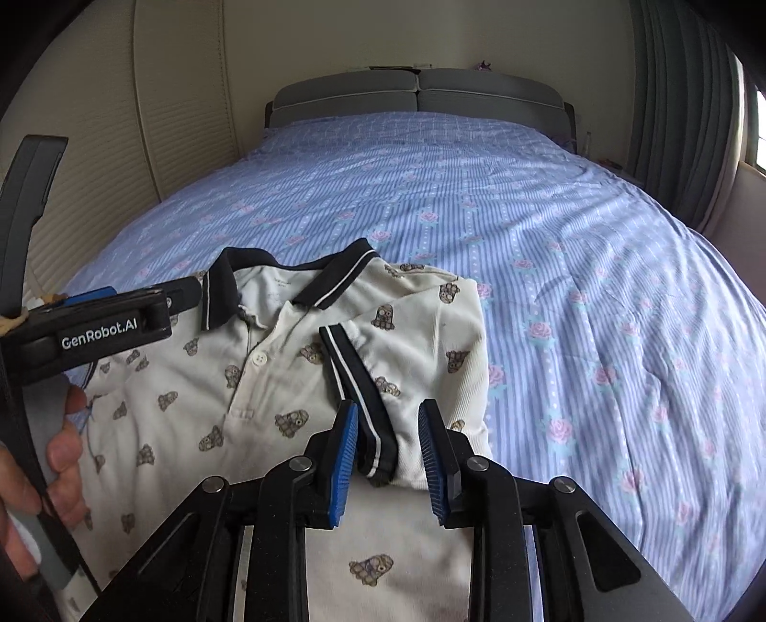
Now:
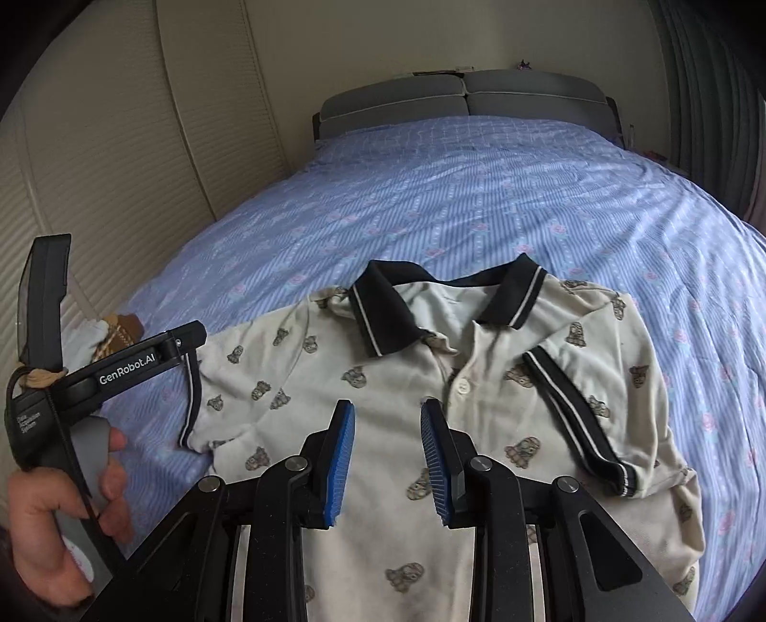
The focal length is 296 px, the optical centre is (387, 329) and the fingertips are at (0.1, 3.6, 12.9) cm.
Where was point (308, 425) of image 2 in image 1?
[155, 385]
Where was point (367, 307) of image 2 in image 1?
[211, 288]
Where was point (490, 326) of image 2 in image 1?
[302, 306]
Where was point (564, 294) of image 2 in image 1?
[387, 277]
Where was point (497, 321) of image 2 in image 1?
[309, 301]
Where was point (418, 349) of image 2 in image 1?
[235, 325]
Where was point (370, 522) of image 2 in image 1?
[171, 466]
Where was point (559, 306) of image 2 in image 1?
[379, 289]
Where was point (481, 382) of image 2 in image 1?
[276, 356]
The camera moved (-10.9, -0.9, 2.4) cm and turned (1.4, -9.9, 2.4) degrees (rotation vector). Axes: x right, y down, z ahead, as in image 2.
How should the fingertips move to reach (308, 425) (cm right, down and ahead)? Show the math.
Same point in image 1: (155, 385)
Lens distortion: too large to triangulate
Depth ≈ 20.4 cm
Right of the camera ≈ -5.8 cm
Down from the camera ≈ 7.0 cm
From the fingertips = (right, down, depth) − fingertips = (-5.8, 7.0, 20.4) − (0.1, 3.6, 12.9) = (-5.9, 3.4, 7.5) cm
Between the fingers? no
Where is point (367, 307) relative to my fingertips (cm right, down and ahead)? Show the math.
Same point in image 1: (211, 288)
Lens distortion: too large to triangulate
Depth ≈ 24.8 cm
Right of the camera = (x − centre x) × depth / focal length = (367 − 387) × 24.8 / 296 = -1.7 cm
Down from the camera = (y − centre y) × depth / focal length = (307 − 329) × 24.8 / 296 = -1.8 cm
From the fingertips = (right, down, depth) − fingertips = (-1.7, -1.8, 24.8) − (0.1, 3.6, 12.9) = (-1.8, -5.4, 11.9) cm
Between the fingers? no
